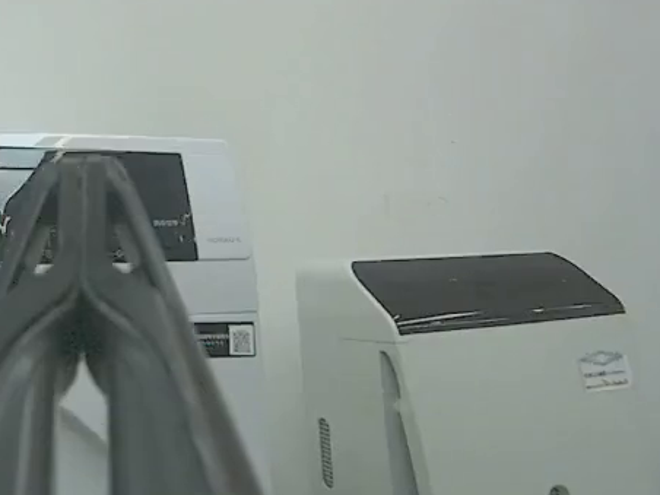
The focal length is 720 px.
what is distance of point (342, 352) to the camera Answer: approximately 92.8 centimeters
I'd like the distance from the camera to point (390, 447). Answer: approximately 88.3 centimeters
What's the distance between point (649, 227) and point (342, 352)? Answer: approximately 72.7 centimeters
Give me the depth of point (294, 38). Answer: approximately 104.2 centimeters
